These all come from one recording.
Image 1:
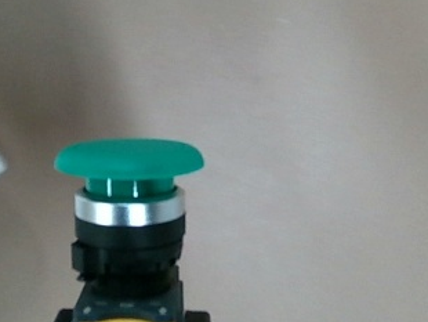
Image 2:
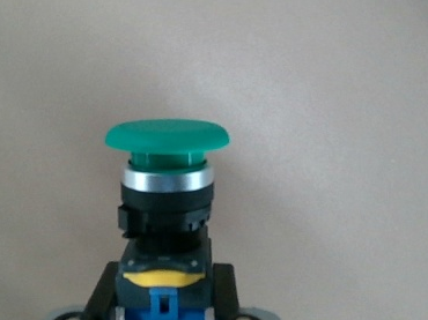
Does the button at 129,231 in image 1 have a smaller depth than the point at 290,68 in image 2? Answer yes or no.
Yes
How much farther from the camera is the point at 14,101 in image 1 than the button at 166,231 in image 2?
20.3 cm
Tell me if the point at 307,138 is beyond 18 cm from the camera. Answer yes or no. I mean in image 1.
Yes
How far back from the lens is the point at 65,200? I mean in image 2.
About 35.1 cm
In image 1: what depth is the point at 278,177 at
About 36.9 cm
